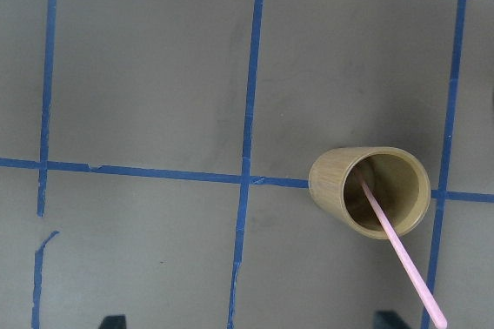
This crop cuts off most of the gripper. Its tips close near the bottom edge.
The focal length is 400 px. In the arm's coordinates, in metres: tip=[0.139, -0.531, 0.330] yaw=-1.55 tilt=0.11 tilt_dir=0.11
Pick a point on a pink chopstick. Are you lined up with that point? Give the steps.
Pink chopstick: at (435, 312)
Going straight down, the gripper lands at: (231, 222)
Offset right in the picture ≈ 0.141 m
Offset up in the picture ≈ -0.045 m
Picture right, in the arm's axes = (cos(yaw), sin(yaw)) = (cos(-1.55), sin(-1.55)) = (0.021, -1.000)
Picture up, in the arm's axes = (-sin(yaw), cos(yaw)) = (1.000, 0.021)
Move = offset right × picture right + offset up × picture up = 0.141 × (0.021, -1.000) + (-0.045) × (1.000, 0.021) = (-0.042, -0.142) m
Goal = tip + move = (0.139, -0.531) + (-0.042, -0.142) = (0.097, -0.673) m
Length of the move = √((-0.042)² + (-0.142)²) = 0.148 m
Lined up (within 0.02 m)? 0.148 ≥ 0.02, so no
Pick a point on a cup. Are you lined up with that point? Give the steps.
Cup: at (396, 177)
Going straight down, the gripper lands at: (231, 222)
Offset right in the picture ≈ 0.167 m
Offset up in the picture ≈ 0.050 m
Picture right, in the arm's axes = (cos(yaw), sin(yaw)) = (cos(-1.55), sin(-1.55)) = (0.021, -1.000)
Picture up, in the arm's axes = (-sin(yaw), cos(yaw)) = (1.000, 0.021)
Move = offset right × picture right + offset up × picture up = 0.167 × (0.021, -1.000) + 0.050 × (1.000, 0.021) = (0.054, -0.166) m
Goal = tip + move = (0.139, -0.531) + (0.054, -0.166) = (0.193, -0.697) m
Length of the move = √(0.054² + (-0.166)²) = 0.175 m
Lined up (within 0.02 m)? 0.175 ≥ 0.02, so no
